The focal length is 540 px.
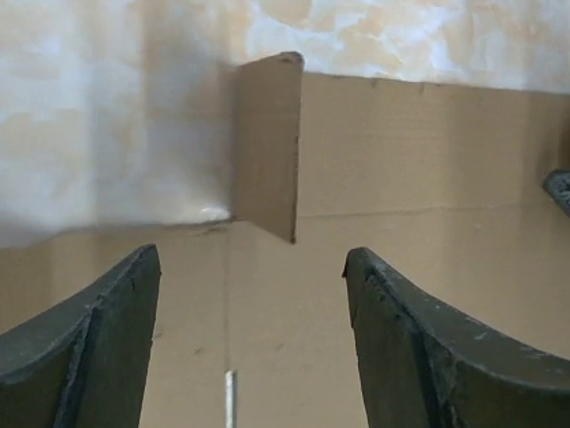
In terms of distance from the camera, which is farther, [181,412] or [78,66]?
[181,412]

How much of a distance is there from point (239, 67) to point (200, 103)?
0.071 ft

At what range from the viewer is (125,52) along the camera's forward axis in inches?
7.19

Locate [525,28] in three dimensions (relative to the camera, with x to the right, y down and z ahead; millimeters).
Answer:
(124, -96, 278)

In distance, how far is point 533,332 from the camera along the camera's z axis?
0.306m

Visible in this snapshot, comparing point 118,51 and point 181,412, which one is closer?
point 118,51

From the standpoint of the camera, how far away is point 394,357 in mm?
105

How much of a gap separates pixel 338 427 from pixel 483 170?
0.144 meters

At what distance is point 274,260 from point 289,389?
2.25 inches

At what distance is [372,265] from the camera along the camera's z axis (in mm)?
132

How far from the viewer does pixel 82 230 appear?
183 mm

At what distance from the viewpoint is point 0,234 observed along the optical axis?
170 mm

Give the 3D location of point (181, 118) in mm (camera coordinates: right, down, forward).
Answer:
(-39, -36, 195)

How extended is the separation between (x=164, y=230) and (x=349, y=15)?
0.119m

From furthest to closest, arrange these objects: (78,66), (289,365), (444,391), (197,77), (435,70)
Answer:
(435,70) → (289,365) → (197,77) → (78,66) → (444,391)

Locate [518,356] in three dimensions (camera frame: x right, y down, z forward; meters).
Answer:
(0.034, 0.021, 0.080)

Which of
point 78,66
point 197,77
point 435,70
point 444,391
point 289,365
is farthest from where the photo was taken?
point 435,70

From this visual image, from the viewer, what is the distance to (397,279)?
122 mm

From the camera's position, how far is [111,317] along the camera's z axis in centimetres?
10.1

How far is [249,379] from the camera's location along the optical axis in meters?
0.222

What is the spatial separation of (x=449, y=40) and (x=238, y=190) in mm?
128

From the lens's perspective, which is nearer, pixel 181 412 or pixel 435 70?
pixel 181 412

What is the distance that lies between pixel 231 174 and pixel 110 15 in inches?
2.84
